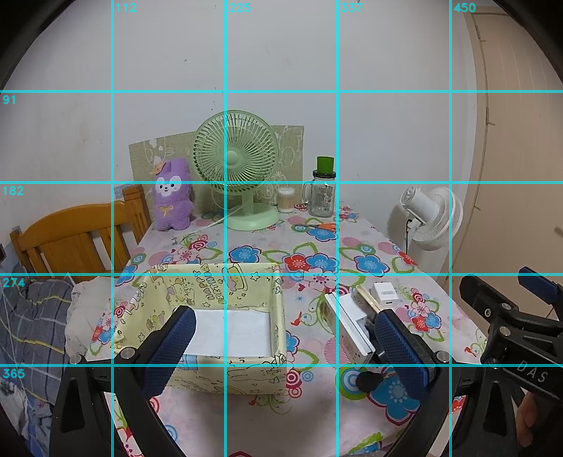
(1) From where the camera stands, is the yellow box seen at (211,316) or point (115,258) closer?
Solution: the yellow box seen at (211,316)
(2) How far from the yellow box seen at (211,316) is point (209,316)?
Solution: 0.3 cm
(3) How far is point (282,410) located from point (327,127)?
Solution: 77.1 cm
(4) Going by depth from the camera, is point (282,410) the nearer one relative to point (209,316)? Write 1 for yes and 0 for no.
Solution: 1
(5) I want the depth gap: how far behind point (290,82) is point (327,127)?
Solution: 10.8 cm
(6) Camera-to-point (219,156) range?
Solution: 44.9 cm
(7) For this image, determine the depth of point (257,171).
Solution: 48.4 cm
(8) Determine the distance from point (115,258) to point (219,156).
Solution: 61.2 cm
